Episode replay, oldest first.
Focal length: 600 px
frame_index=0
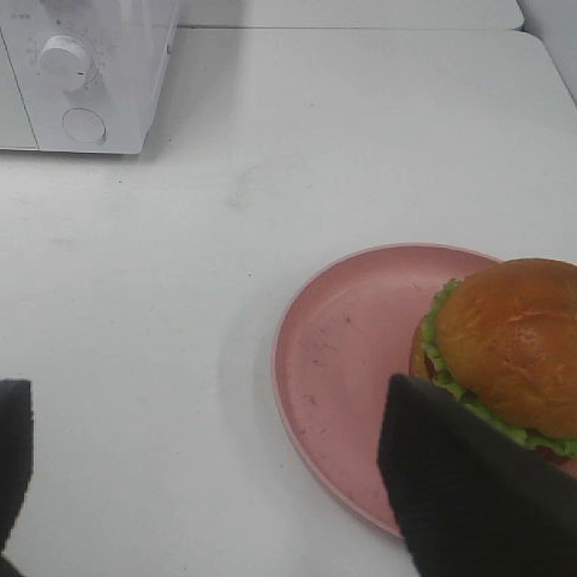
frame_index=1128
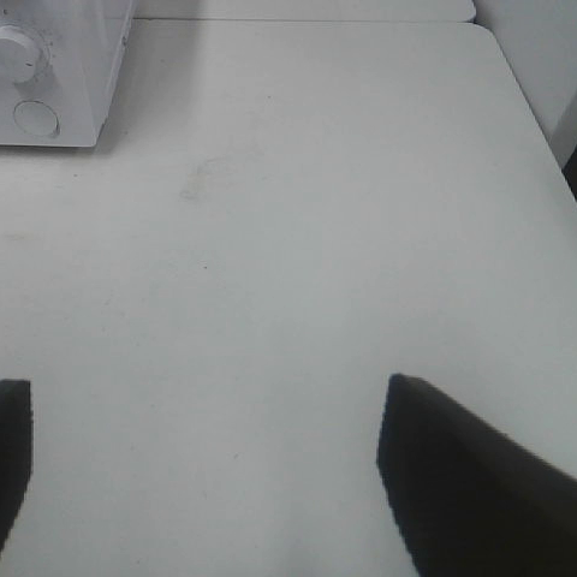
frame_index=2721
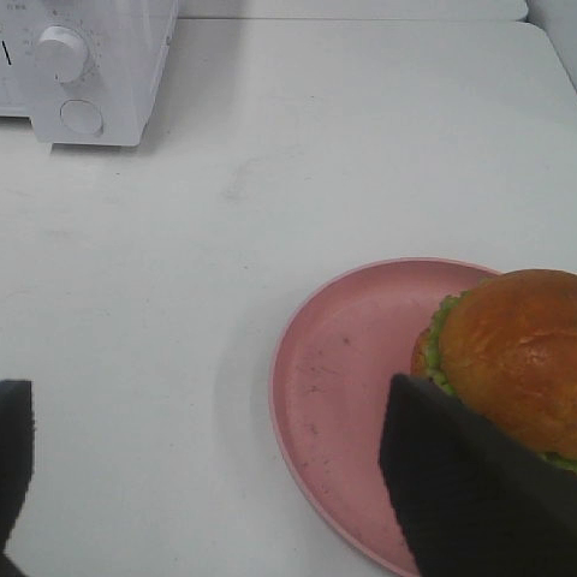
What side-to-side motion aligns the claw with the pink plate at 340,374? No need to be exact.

Right by 90 millimeters

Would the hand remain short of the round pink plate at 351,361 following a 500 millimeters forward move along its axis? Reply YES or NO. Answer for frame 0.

NO

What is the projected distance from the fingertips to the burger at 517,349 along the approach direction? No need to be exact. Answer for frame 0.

Approximately 158 millimeters

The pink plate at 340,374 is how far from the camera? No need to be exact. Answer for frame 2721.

Approximately 386 millimeters

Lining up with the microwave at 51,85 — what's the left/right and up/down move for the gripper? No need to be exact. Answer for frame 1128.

Left by 113 millimeters and up by 35 millimeters

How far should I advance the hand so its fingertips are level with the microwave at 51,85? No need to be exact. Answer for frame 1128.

Approximately 389 millimeters

